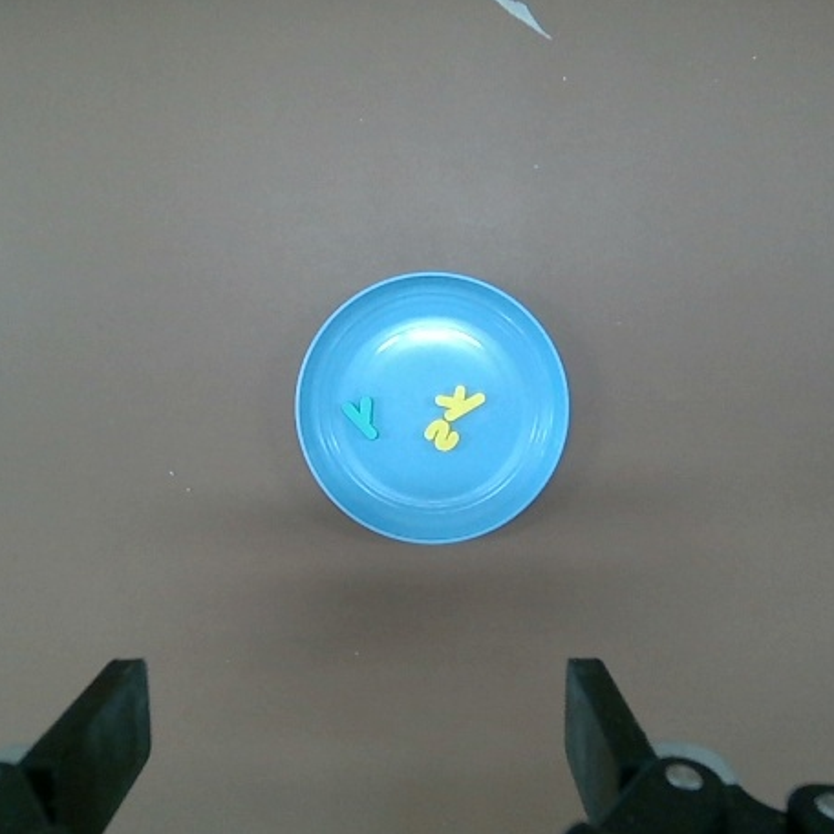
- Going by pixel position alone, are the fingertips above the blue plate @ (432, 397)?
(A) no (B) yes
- (A) no
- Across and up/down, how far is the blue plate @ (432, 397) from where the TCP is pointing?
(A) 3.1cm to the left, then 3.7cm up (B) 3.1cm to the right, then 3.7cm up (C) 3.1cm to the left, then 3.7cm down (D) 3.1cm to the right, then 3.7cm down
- (B) 3.1cm to the right, then 3.7cm up
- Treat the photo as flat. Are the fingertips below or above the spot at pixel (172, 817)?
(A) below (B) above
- (B) above
